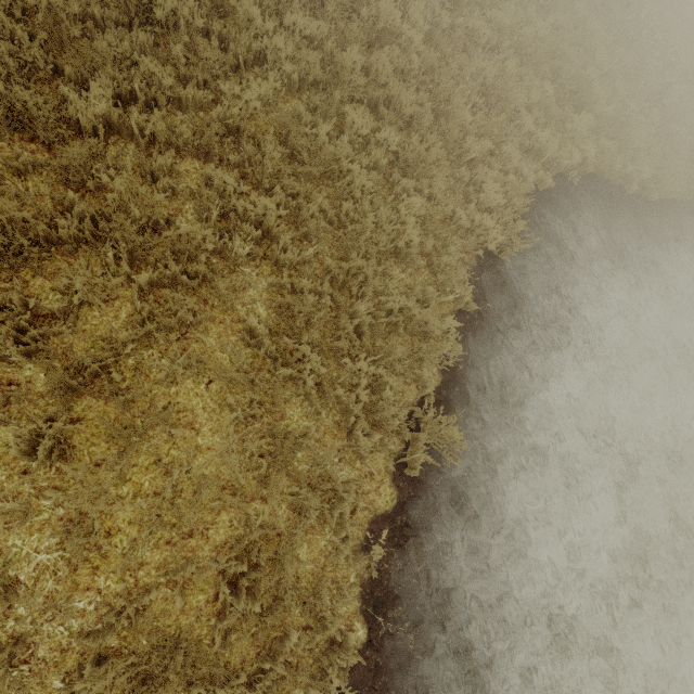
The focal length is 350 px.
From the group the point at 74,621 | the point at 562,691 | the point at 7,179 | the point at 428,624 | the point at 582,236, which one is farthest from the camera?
the point at 582,236

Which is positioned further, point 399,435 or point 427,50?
point 427,50

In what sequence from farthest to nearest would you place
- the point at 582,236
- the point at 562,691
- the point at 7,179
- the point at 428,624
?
the point at 582,236, the point at 562,691, the point at 428,624, the point at 7,179

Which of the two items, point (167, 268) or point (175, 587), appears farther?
point (167, 268)

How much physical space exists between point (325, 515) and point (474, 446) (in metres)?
2.64

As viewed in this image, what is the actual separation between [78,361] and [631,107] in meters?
16.4

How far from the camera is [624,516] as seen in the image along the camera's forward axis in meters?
6.51

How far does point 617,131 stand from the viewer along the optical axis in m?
10.0

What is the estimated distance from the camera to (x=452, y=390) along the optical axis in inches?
209

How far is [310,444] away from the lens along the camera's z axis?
150 inches

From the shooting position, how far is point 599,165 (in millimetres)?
9172

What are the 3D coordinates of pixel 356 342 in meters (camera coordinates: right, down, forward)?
(0.12, -0.06, 4.34)

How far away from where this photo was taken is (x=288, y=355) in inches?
167

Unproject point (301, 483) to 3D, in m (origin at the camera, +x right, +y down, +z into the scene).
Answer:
(-0.48, 1.44, 3.67)

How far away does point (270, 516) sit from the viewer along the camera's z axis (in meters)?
3.67

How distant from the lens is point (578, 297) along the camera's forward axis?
7.73 m

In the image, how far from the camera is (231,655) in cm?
321

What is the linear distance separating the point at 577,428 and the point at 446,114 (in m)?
6.47

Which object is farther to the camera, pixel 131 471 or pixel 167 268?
pixel 167 268

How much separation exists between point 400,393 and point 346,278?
175cm

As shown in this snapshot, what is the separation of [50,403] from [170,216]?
7.31ft

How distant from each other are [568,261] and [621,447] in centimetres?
411

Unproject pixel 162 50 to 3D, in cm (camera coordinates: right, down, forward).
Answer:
(-247, -396, 464)
